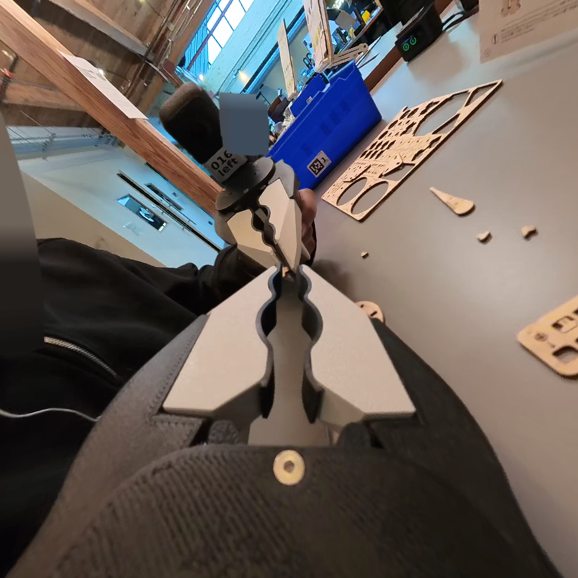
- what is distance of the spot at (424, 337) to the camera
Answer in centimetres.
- around 15.6 cm
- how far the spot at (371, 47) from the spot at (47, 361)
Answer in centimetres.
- around 139.2 cm
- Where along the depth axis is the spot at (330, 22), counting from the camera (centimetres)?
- around 392.5 cm
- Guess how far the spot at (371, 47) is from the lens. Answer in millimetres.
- around 1014 mm
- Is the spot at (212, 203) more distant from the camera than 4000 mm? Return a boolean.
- false
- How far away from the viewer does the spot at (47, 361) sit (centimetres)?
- around 22.9 cm
